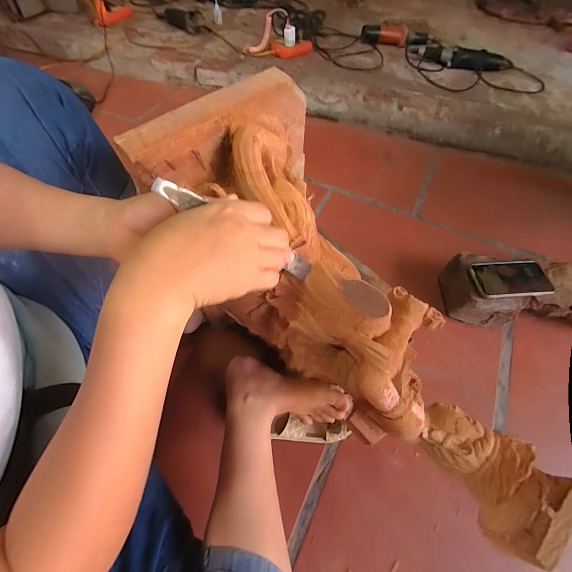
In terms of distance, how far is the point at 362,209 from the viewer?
0.813 metres

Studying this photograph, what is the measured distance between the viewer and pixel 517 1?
1.569 meters

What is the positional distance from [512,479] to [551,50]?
1.914 meters

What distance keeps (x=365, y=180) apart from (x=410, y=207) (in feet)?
0.534

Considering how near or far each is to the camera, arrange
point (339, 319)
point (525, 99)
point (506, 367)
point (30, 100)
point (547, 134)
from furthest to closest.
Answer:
point (525, 99) → point (547, 134) → point (506, 367) → point (30, 100) → point (339, 319)

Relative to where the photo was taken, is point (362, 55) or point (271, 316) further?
point (362, 55)

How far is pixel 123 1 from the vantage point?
147.3 cm

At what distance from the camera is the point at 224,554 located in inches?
10.82

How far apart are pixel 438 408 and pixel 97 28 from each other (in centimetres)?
184.5

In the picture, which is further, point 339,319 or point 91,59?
point 91,59

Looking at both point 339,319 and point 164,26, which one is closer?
point 339,319

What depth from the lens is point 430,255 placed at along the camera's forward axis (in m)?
0.734

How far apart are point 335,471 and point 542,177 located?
3.328ft

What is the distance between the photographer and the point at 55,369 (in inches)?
11.86

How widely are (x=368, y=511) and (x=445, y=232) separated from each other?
2.143 feet

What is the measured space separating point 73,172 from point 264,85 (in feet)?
0.838

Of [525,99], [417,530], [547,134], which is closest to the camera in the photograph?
[417,530]

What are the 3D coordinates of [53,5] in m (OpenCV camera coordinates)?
(-1.074, -1.298, 1.312)

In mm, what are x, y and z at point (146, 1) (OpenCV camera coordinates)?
(-712, -1453, 1445)

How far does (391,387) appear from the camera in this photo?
28.4 centimetres

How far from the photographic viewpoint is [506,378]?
559 mm

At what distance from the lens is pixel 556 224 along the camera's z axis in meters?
0.765

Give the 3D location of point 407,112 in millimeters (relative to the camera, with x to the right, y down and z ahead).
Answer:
(403, -577, 944)
